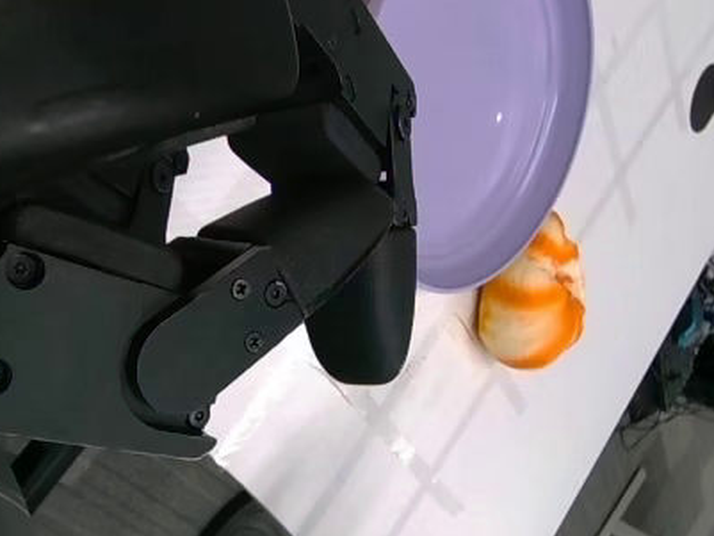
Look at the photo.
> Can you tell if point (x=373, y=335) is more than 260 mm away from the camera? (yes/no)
No
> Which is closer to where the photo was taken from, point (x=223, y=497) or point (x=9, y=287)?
Point (x=223, y=497) and point (x=9, y=287) differ in depth, and the closer of them is point (x=9, y=287).
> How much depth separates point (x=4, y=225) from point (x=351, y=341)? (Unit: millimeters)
With point (x=4, y=225) set to zero depth, point (x=351, y=341) sits at 59 mm.
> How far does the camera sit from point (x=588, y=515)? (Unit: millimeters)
The camera's distance to point (x=588, y=515) comes out to 2814 mm.
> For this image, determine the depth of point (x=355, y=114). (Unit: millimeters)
Point (x=355, y=114) is at a depth of 128 mm.
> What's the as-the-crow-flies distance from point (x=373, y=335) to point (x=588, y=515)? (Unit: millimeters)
Point (x=373, y=335) and point (x=588, y=515) sit about 2984 mm from each other.
